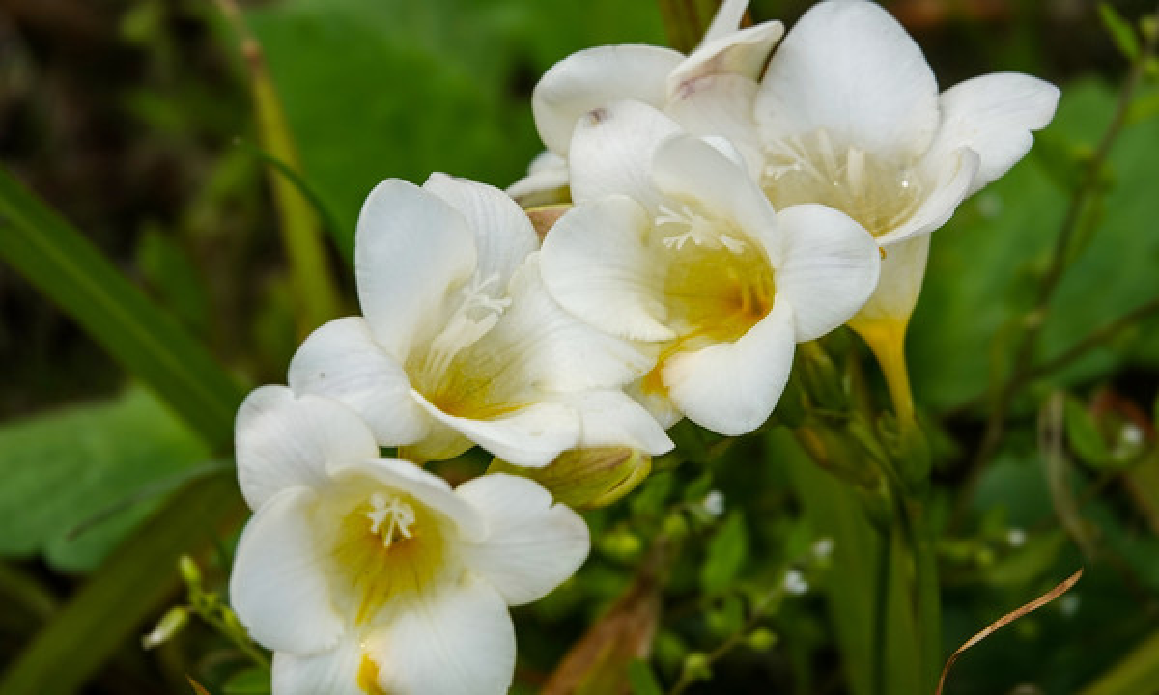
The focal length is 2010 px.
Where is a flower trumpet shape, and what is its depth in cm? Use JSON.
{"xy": [468, 336], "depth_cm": 28.1}
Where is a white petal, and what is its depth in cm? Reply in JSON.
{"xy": [408, 263], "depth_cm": 27.0}
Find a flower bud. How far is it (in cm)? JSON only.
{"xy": [586, 475], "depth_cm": 26.8}
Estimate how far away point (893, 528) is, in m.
0.298
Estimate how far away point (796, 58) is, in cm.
29.9
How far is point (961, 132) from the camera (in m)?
0.289
